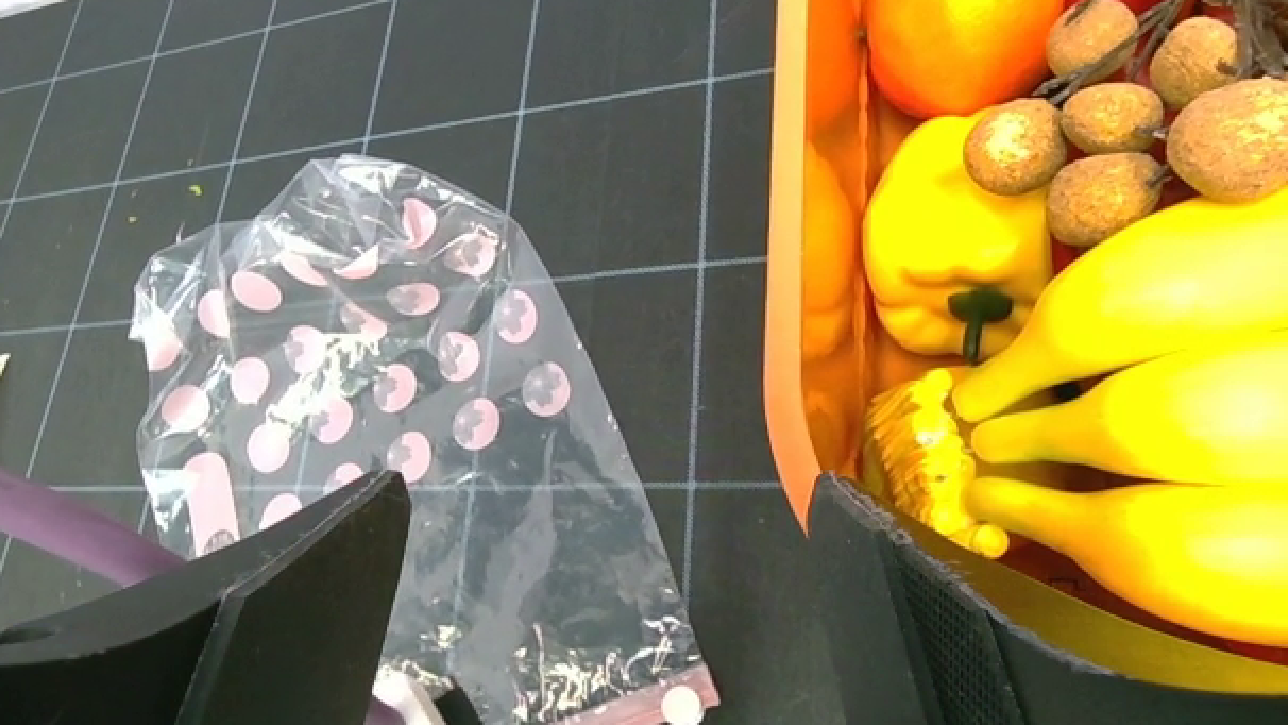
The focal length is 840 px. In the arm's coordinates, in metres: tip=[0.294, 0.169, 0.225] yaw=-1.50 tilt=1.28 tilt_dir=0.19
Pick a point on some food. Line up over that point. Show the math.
Food: pixel (1014, 145)
Going straight down, the gripper lands at: (798, 630)
Error right in the image ≈ 0.089 m
Error up in the image ≈ 0.115 m
Image right, in the arm's axes = (cos(yaw), sin(yaw)) = (cos(-1.50), sin(-1.50)) = (0.071, -0.997)
Image up, in the arm's axes = (-sin(yaw), cos(yaw)) = (0.997, 0.071)
Move = error right × image right + error up × image up = 0.089 × (0.071, -0.997) + 0.115 × (0.997, 0.071) = (0.121, -0.081) m
Goal = tip + move = (0.294, 0.169) + (0.121, -0.081) = (0.415, 0.088) m
Length of the move = √(0.121² + (-0.081)²) = 0.146 m
Already lined up (within 0.02 m)? 0.146 ≥ 0.02, so no
